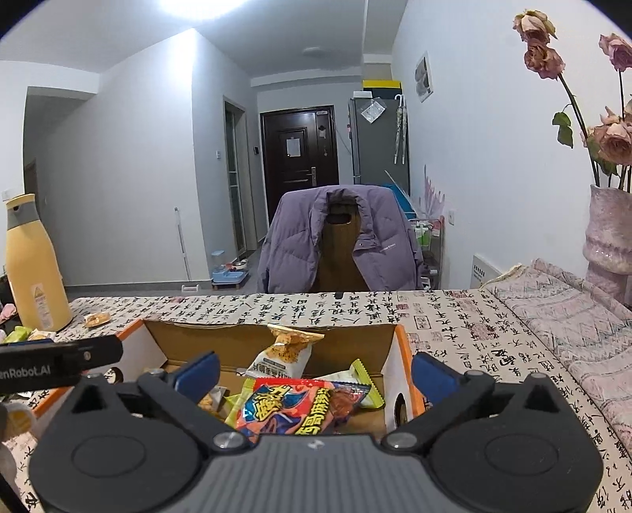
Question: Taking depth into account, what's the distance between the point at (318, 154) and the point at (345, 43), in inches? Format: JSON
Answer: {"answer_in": 74.0}

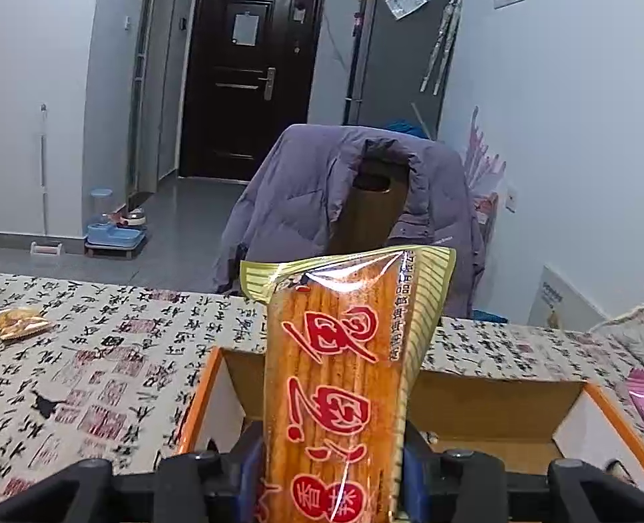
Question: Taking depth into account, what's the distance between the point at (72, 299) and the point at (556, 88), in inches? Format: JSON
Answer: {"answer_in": 65.0}

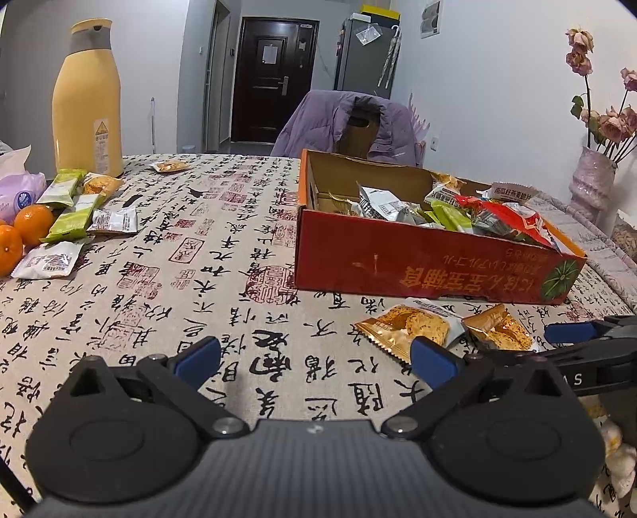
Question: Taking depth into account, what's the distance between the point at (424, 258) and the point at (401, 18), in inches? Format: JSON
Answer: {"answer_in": 129.1}

